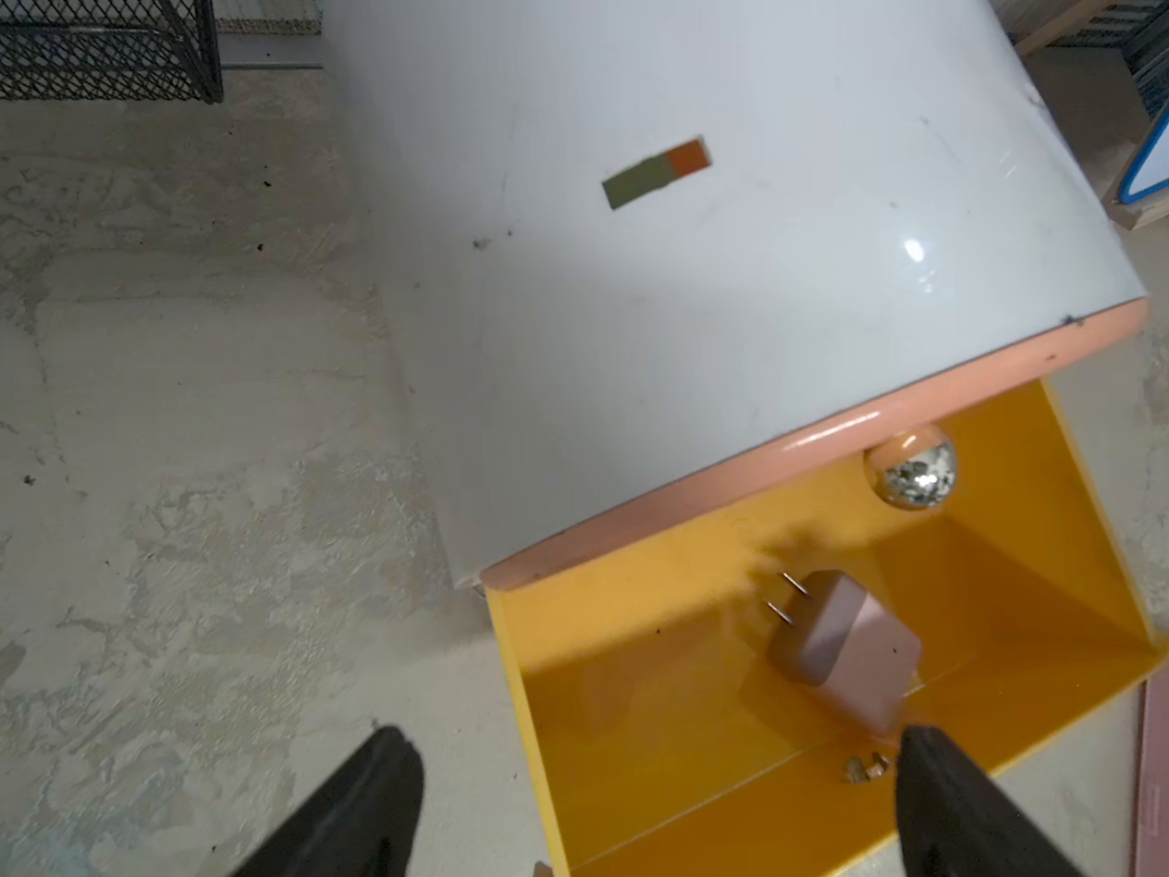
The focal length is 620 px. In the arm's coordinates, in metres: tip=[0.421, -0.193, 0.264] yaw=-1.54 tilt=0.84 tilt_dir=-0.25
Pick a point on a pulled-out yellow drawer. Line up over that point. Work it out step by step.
Pulled-out yellow drawer: at (703, 809)
Spot straight below the gripper: (546, 685)
Offset right in the picture ≈ 0.061 m
Offset up in the picture ≈ -0.042 m
Picture right, in the arm's axes = (cos(yaw), sin(yaw)) = (cos(-1.54), sin(-1.54)) = (0.031, -1.000)
Picture up, in the arm's axes = (-sin(yaw), cos(yaw)) = (1.000, 0.031)
Move = offset right · picture right + offset up · picture up = 0.061 · (0.031, -1.000) + (-0.042) · (1.000, 0.031) = (-0.040, -0.062) m
Goal = tip + move = (0.421, -0.193) + (-0.040, -0.062) = (0.381, -0.255) m
Length of the move = √((-0.040)² + (-0.062)²) = 0.074 m
Lined up before moving (within 0.02 m)? 0.074 ≥ 0.02, so no
